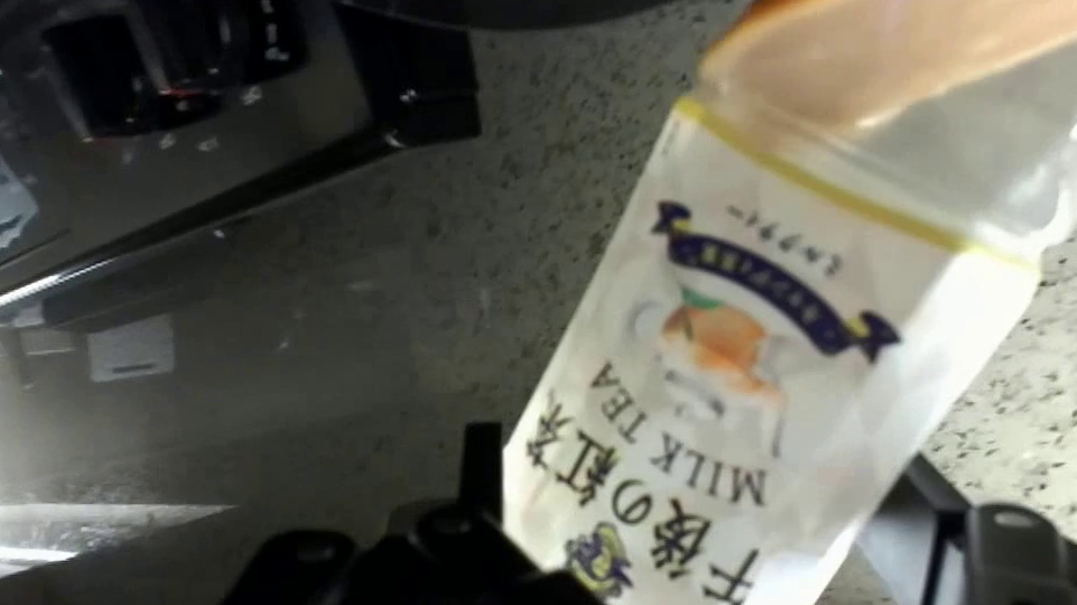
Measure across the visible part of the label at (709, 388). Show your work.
Actual span ≈ 5.7 cm
Endpoints: (572, 321), (894, 480)
Apparent span = √((894 − 572)² + (480 − 321)²) = 359 px
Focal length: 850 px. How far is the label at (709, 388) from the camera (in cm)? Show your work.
Distance from the camera = focal length × actual span / apparent span = 850 × 5.7 / 359 = 13.5 cm
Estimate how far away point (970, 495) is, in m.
0.322
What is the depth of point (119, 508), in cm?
78.1
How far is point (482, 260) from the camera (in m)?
0.460
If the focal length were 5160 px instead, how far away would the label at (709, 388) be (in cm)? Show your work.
Distance from the camera = focal length × actual span / apparent span = 5160 × 5.7 / 359 = 81.9 cm
